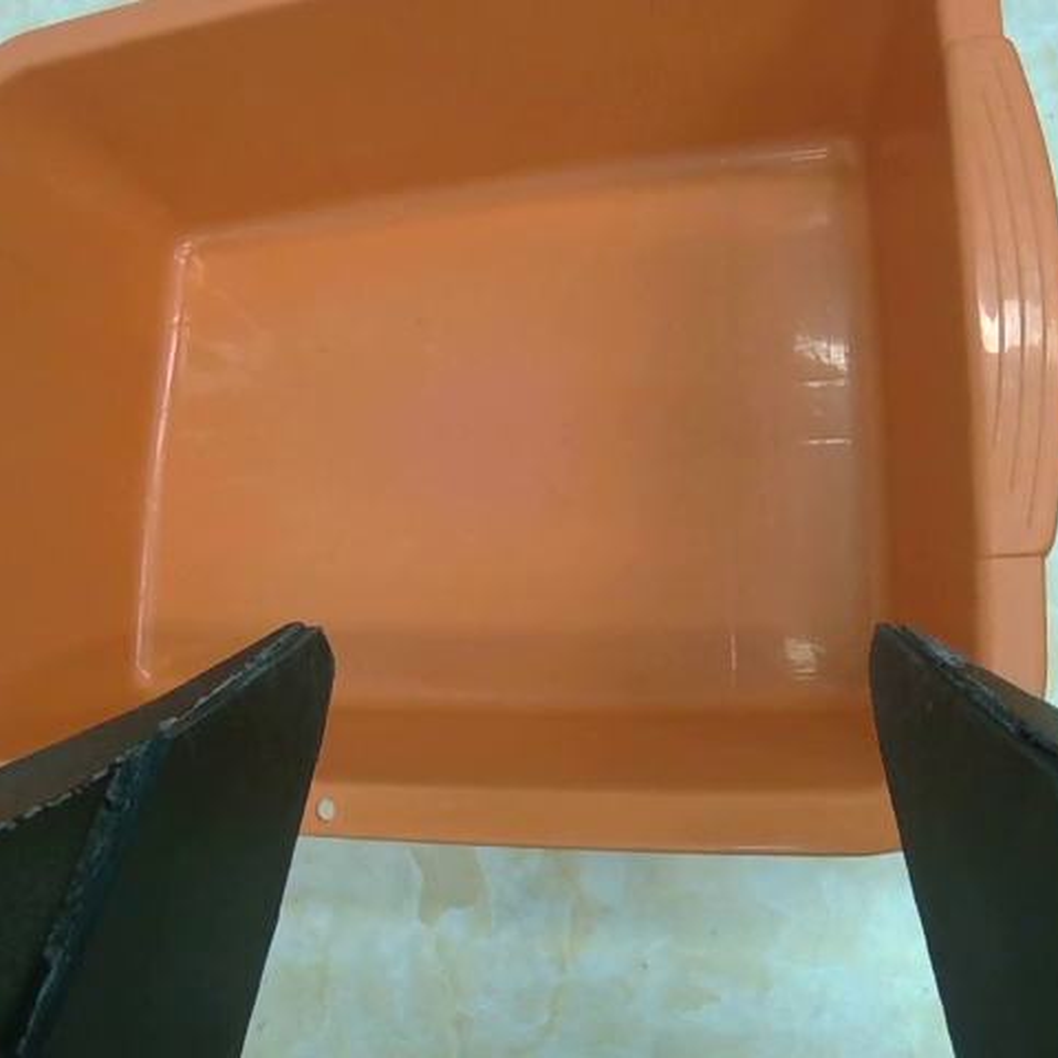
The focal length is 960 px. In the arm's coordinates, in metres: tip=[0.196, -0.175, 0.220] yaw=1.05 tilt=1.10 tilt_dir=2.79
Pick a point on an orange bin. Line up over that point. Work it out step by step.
Orange bin: pixel (479, 331)
Spot straight below the gripper: (777, 694)
Error right in the picture ≈ -0.117 m
Error up in the picture ≈ 0.150 m
Picture right, in the arm's axes = (cos(yaw), sin(yaw)) = (cos(1.05), sin(1.05)) = (0.498, 0.867)
Picture up, in the arm's axes = (-sin(yaw), cos(yaw)) = (-0.867, 0.498)
Move = error right × picture right + error up × picture up = -0.117 × (0.498, 0.867) + 0.150 × (-0.867, 0.498) = (-0.188, -0.027) m
Goal = tip + move = (0.196, -0.175) + (-0.188, -0.027) = (0.008, -0.202) m
Length of the move = √((-0.188)² + (-0.027)²) = 0.190 m
Lined up before moving (within 0.02 m)? 0.190 ≥ 0.02, so no
